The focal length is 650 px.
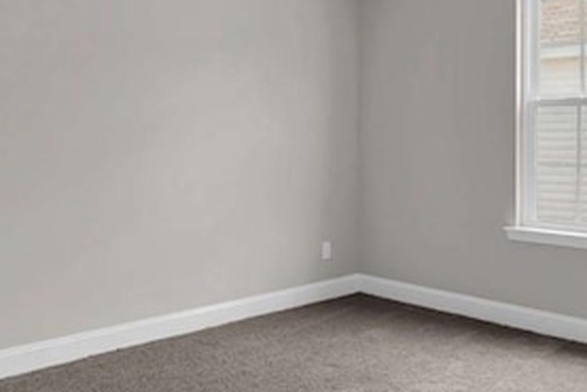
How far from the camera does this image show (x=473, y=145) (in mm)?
4167

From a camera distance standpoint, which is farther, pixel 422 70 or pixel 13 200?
pixel 422 70

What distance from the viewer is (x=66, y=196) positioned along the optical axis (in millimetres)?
3307

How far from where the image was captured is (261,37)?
417 cm

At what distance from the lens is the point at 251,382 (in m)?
3.12

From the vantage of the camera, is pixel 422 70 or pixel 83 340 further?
pixel 422 70

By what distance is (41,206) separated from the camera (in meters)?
3.22

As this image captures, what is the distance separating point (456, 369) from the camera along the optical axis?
3308 millimetres

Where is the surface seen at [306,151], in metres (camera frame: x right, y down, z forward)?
(0.08, -0.32, 4.52)

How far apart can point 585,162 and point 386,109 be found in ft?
4.69

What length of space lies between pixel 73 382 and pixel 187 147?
4.75 feet

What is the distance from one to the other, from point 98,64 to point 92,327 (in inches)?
55.1

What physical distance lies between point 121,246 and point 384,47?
236 cm

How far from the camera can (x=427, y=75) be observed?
4.38 metres

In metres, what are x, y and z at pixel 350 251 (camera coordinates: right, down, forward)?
(0.42, 0.40, 4.90)

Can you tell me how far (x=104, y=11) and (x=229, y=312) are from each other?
196cm

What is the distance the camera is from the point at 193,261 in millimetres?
3910

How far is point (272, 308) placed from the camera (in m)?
4.35

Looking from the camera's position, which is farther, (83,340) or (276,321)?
(276,321)

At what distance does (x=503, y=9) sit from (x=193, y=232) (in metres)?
2.33

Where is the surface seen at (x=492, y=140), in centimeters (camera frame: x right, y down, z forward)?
(124, -35, 407)
